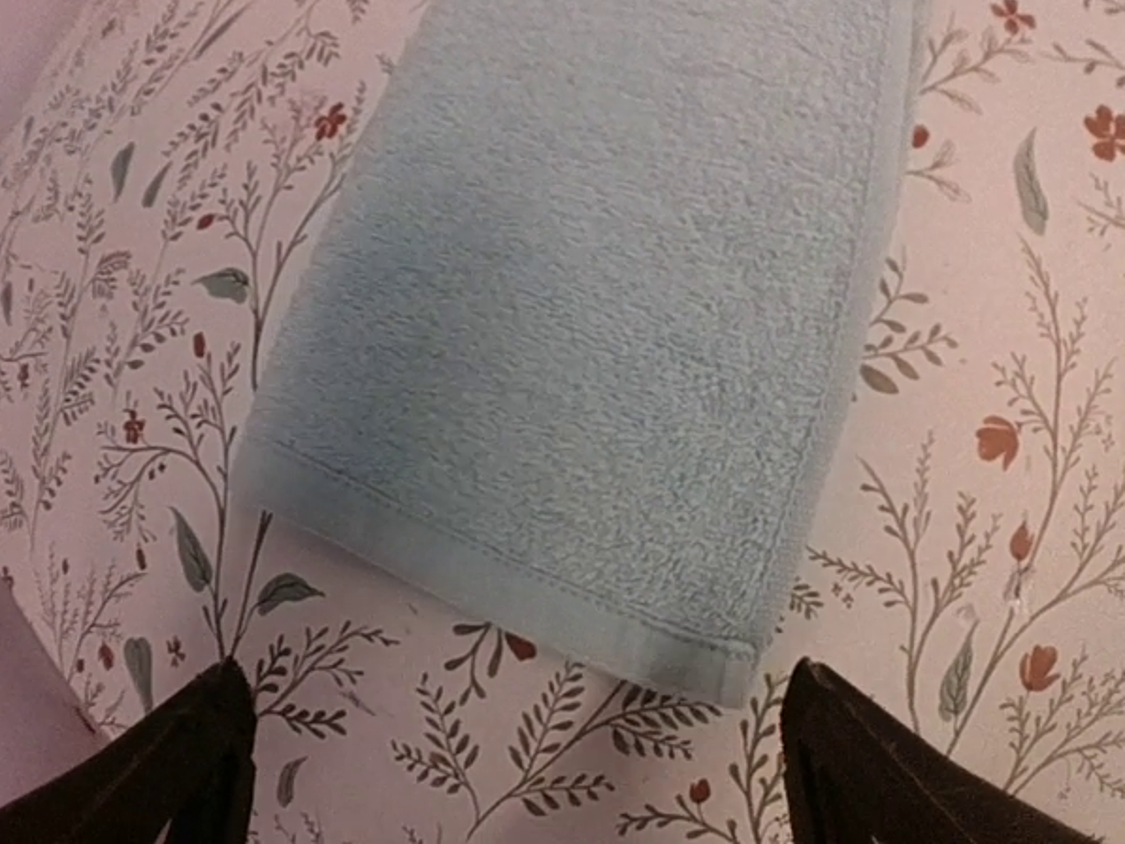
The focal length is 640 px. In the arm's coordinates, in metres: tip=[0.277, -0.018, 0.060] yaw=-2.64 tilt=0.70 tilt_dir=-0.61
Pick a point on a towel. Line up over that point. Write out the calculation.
Towel: pixel (556, 387)
Where the gripper would land: (602, 633)
Gap right in the image ≈ -0.012 m
Gap up in the image ≈ 0.061 m
Image right, in the arm's axes = (cos(yaw), sin(yaw)) = (cos(-2.64), sin(-2.64)) = (-0.877, -0.481)
Image up, in the arm's axes = (-sin(yaw), cos(yaw)) = (0.481, -0.877)
Move = gap right × image right + gap up × image up = -0.012 × (-0.877, -0.481) + 0.061 × (0.481, -0.877) = (0.040, -0.048) m
Goal = tip + move = (0.277, -0.018) + (0.040, -0.048) = (0.317, -0.066) m
Distance to move = √(0.040² + (-0.048)²) = 0.062 m
Lined up before the move (within 0.02 m)? 0.062 ≥ 0.02, so no
